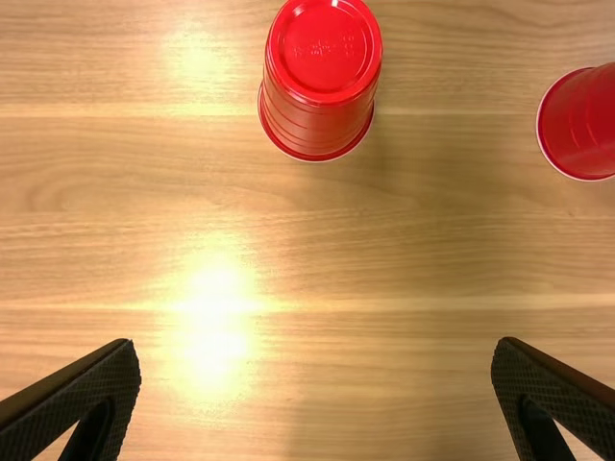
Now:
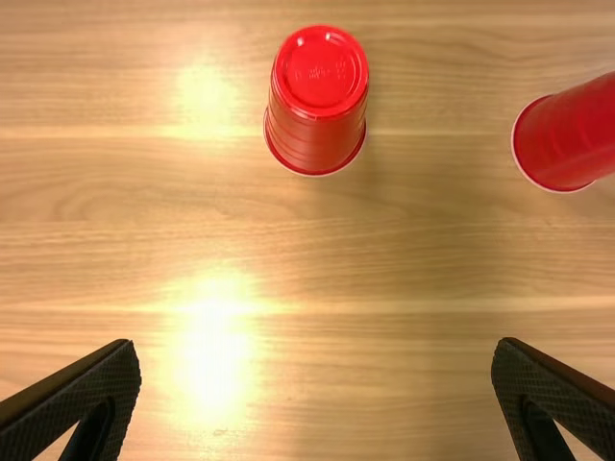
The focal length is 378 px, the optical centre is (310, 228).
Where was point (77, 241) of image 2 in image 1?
[54, 234]
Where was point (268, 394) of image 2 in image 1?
[267, 394]
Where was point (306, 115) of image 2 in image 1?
[306, 101]
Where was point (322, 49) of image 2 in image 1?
[326, 19]
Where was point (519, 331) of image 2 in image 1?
[533, 330]
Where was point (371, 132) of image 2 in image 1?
[380, 110]
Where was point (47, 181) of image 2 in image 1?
[16, 167]
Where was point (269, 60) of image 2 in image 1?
[264, 27]
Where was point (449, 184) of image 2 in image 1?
[464, 171]
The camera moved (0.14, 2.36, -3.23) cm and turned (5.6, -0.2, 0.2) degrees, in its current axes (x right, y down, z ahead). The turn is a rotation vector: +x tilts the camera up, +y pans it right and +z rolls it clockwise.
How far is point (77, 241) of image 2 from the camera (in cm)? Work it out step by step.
In image 1: (54, 234)
Lens distortion: small
With the camera's turn undone = (54, 234) rotated by (-5.6, 0.2, -0.2) degrees = (54, 272)
Shift in y = 272 − 241 = 31 px
Pixels from centre = 272 − 228 = 44 px
Depth = (focal length × move down − pixels from centre × move ahead) / shift = (378 × 2.36 − 44 × (-3.23)) / 31 = (892.08 − (-142.12)) / 31 = 1034.2 / 31 = 33.4 cm
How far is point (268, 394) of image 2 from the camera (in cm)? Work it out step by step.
In image 1: (267, 394)
Lens distortion: small
With the camera's turn undone = (267, 394) rotated by (-5.6, 0.2, -0.2) degrees = (267, 440)
Shift in y = 440 − 394 = 46 px
Pixels from centre = 440 − 228 = 212 px
Depth = (focal length × move down − pixels from centre × move ahead) / shift = (378 × 2.36 − 212 × (-3.23)) / 46 = (892.08 − (-684.76)) / 46 = 1576.84 / 46 = 34.3 cm
